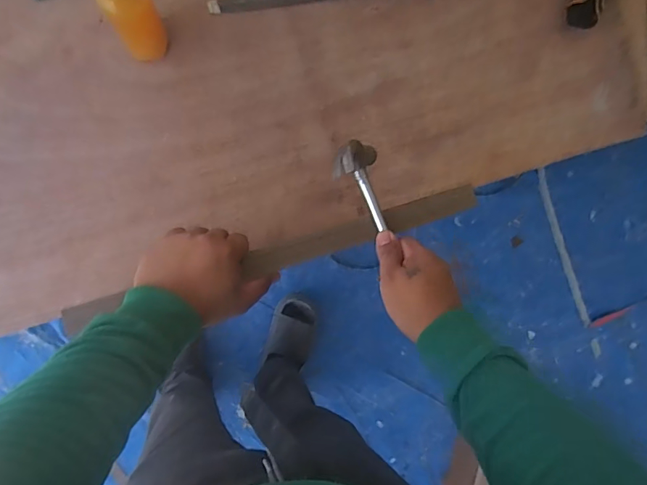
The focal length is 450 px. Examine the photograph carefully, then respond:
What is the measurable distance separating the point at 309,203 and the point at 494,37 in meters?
0.338

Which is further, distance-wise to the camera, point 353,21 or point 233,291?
point 353,21

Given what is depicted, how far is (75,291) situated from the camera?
53.6cm

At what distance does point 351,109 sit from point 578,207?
1043 mm

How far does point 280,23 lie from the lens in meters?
0.568

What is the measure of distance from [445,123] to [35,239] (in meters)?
0.533

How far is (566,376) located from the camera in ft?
4.441

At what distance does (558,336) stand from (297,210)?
110.0 cm

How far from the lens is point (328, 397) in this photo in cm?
122.9

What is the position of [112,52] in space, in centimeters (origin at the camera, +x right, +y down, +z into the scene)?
(-24.8, -22.2, 52.7)

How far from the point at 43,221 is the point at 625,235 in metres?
1.499

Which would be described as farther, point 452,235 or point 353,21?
point 452,235

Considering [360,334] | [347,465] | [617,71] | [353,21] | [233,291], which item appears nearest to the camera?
[233,291]

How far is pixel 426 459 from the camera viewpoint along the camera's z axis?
1259 millimetres

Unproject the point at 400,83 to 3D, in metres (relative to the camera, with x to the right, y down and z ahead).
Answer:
(0.101, -0.208, 0.597)

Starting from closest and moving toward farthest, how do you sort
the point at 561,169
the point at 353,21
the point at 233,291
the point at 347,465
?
the point at 233,291 → the point at 347,465 → the point at 353,21 → the point at 561,169

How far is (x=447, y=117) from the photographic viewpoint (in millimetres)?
614

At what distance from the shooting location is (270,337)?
1.183m

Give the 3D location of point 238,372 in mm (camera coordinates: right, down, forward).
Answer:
(-219, 333, 1162)

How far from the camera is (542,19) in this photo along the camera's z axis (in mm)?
626

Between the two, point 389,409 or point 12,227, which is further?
point 389,409

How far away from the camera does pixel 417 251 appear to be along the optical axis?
447mm

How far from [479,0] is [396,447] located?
1.107 metres
